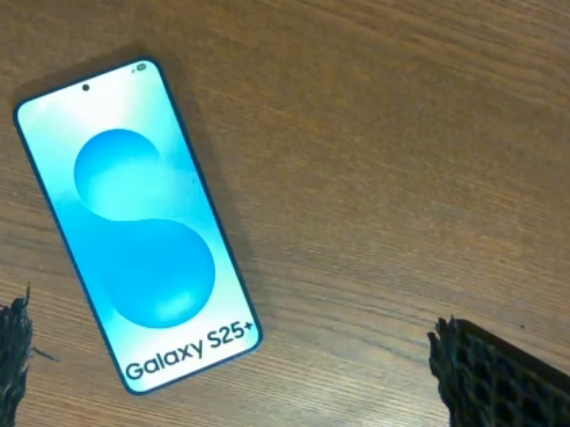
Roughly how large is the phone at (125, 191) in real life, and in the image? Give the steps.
Real span ~ 15.7 cm
Edges: (82, 80), (196, 372)
Span in pixels = sqrt((196 - 82)**2 + (372 - 80)**2) = 313 px
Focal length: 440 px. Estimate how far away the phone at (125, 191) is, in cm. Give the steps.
Distance from the camera = focal length * real span / span in pixels = 440 * 15.7 / 313 = 22.1 cm
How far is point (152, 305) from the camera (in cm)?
22.1
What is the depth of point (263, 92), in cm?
23.4
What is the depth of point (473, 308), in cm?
25.1
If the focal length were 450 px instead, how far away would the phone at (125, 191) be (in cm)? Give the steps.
Distance from the camera = focal length * real span / span in pixels = 450 * 15.7 / 313 = 22.6 cm
